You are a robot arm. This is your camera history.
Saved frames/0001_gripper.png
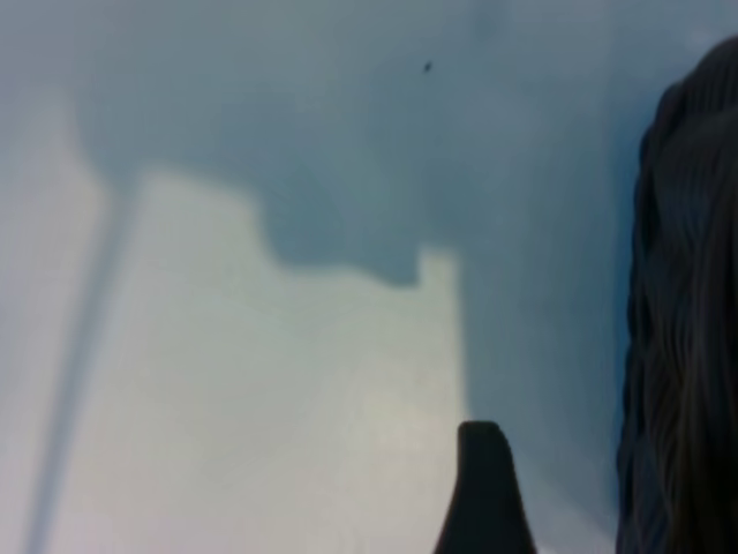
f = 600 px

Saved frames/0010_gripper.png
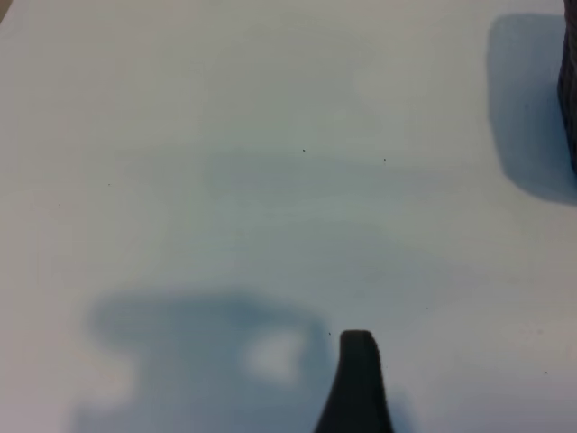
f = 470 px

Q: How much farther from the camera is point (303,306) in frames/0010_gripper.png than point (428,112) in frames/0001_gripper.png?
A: 11.8 cm.
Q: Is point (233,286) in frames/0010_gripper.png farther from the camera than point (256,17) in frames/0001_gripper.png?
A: Yes.
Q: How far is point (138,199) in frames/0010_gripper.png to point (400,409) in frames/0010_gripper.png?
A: 18.8 cm.
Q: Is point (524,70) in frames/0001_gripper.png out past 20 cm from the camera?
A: No.
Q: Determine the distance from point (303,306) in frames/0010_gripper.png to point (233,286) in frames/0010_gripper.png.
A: 4.0 cm.
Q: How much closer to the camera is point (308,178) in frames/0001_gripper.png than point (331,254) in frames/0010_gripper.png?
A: 12.8 cm.
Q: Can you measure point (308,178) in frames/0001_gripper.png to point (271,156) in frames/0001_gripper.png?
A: 1.0 cm.
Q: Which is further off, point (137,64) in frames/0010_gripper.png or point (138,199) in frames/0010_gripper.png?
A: Point (137,64) in frames/0010_gripper.png.
